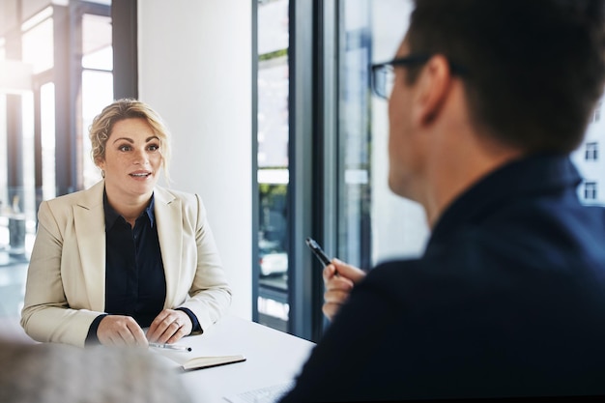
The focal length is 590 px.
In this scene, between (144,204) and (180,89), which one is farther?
(180,89)

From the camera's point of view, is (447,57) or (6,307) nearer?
(447,57)

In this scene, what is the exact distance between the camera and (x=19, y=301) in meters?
2.22

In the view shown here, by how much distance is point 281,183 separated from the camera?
10.3 feet

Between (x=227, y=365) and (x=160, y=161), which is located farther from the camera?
(x=160, y=161)

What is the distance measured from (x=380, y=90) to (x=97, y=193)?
4.52 feet

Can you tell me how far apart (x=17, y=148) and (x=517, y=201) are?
2075mm

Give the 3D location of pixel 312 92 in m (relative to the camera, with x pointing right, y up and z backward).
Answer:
(0.05, 0.57, -3.08)

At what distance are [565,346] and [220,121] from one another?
2.37 meters

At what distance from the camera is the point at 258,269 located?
2.98m

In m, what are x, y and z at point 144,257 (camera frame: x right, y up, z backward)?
(-0.54, -0.19, -2.01)

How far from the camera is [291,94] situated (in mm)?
3016

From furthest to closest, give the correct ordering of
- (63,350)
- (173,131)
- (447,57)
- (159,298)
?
(173,131)
(159,298)
(447,57)
(63,350)

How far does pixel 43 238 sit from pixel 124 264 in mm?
271

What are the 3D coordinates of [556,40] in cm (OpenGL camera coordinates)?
(29, 19, -68)

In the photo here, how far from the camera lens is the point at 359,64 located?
2.97 m

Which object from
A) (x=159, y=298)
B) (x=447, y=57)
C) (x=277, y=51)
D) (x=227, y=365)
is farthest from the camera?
(x=277, y=51)

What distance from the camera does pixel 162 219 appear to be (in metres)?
2.06

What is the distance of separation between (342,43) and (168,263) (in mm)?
1587

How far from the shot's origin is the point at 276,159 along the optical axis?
10.3 ft

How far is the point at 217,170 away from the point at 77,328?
47.2 inches

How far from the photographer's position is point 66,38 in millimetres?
2395

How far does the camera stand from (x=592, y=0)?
2.30 ft
